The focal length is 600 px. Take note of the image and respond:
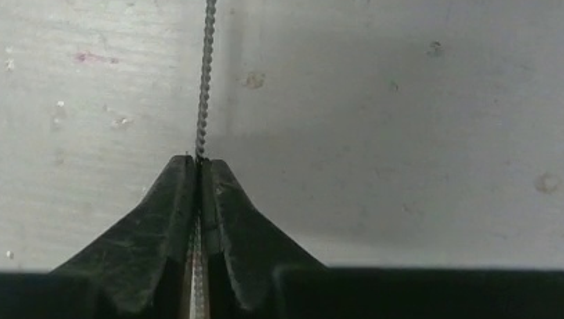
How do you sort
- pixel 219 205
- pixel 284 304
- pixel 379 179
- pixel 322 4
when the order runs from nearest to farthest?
pixel 284 304 → pixel 219 205 → pixel 322 4 → pixel 379 179

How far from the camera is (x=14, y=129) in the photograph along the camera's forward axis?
0.158 meters

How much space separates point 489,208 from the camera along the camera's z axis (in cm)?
16.5

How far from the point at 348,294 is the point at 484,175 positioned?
0.442 feet

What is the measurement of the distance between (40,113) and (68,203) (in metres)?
0.028

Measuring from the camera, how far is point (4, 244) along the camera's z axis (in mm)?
175

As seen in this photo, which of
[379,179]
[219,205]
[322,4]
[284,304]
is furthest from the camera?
[379,179]

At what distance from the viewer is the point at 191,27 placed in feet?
0.473

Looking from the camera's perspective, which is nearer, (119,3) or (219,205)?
(219,205)

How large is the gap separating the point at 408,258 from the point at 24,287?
15.0cm

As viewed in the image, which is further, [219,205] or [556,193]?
[556,193]

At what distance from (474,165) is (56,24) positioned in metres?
0.112

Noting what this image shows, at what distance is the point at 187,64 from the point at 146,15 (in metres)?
0.016

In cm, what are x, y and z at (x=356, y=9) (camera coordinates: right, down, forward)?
(1.7, -3.5, 14.2)

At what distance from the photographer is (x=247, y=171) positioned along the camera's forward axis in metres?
0.162

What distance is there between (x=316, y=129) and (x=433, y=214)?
0.128 feet

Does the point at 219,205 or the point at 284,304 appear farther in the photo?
the point at 219,205

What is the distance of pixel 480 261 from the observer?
17.3 cm

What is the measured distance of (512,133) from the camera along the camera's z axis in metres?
0.155

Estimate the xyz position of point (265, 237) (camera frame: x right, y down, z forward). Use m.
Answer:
(-0.003, 0.012, 0.095)

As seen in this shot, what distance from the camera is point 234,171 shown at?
0.531ft

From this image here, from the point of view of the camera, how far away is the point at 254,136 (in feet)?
0.516

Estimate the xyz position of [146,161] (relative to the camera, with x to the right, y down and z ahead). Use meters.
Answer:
(-0.037, 0.000, 0.161)
